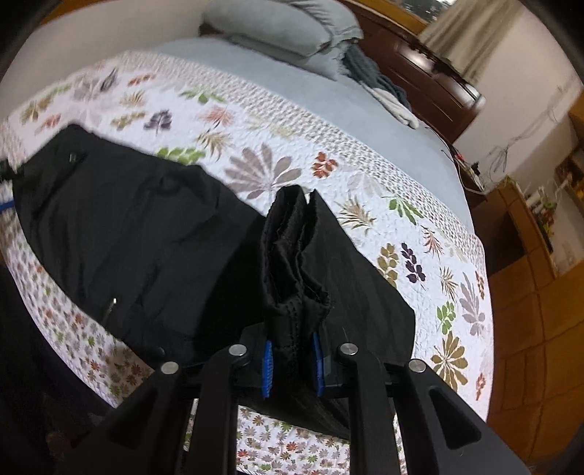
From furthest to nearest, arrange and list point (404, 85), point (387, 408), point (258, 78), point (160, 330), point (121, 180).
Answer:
point (404, 85), point (258, 78), point (121, 180), point (160, 330), point (387, 408)

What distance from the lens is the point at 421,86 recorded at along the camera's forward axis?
1215 millimetres

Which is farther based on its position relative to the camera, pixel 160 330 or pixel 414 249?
pixel 414 249

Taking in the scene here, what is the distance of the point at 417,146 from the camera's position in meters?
0.928

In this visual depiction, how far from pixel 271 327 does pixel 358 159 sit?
0.595m

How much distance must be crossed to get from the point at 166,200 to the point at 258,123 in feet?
1.159

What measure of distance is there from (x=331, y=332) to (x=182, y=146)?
0.447 meters

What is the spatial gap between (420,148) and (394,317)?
99.9cm

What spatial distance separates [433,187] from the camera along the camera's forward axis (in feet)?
2.481

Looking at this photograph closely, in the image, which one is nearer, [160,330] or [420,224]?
[160,330]

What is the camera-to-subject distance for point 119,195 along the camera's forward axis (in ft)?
0.813

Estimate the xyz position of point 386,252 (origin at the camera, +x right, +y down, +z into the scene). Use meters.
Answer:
(0.184, 0.028, 0.408)

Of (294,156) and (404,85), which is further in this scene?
(404,85)

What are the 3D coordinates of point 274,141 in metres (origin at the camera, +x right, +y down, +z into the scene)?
(-0.041, -0.228, 0.498)

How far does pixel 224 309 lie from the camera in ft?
0.750

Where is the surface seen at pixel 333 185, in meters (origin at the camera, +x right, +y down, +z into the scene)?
(0.091, -0.114, 0.478)

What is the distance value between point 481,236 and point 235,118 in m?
2.244

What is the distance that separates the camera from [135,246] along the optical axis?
0.745ft

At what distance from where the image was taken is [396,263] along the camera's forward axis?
39.9cm

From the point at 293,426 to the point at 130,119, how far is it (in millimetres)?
661

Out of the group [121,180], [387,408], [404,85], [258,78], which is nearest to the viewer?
[387,408]

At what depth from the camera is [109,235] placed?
8.53 inches

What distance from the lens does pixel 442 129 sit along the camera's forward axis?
135.4 centimetres
